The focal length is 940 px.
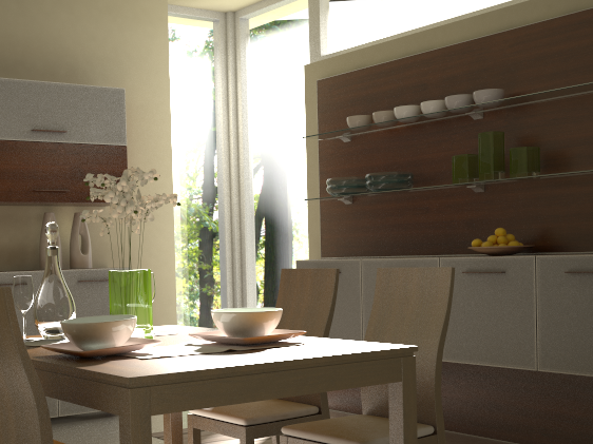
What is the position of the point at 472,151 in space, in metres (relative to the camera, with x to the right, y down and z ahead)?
(0.99, -0.39, 5.47)

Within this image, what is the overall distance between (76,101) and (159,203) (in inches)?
128

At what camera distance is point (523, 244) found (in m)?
5.19

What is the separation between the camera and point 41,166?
5973mm

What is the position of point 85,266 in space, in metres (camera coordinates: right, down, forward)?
(-1.43, 0.30, 6.25)

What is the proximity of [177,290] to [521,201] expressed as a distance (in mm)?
2922

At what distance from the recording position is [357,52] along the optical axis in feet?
20.6

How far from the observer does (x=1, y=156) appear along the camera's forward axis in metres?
5.80

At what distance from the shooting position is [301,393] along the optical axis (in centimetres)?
258

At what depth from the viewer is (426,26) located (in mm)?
5937

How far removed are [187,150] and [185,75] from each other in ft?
1.88

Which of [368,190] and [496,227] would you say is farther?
[368,190]

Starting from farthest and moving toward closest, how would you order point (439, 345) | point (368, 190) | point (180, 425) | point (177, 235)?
point (177, 235) > point (368, 190) > point (180, 425) > point (439, 345)

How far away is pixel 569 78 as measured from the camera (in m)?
4.99

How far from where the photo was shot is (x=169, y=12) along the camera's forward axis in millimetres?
7172

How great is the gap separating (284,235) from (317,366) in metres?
4.43

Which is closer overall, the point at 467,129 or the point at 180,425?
the point at 180,425

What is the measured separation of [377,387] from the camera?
3.46m

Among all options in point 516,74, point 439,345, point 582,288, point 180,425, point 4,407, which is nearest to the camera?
point 4,407

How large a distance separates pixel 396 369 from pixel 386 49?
11.8 ft

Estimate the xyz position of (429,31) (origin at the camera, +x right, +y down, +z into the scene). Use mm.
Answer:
(785, -1131, 5779)

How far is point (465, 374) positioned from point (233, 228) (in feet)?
8.46

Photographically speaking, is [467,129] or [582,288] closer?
[582,288]
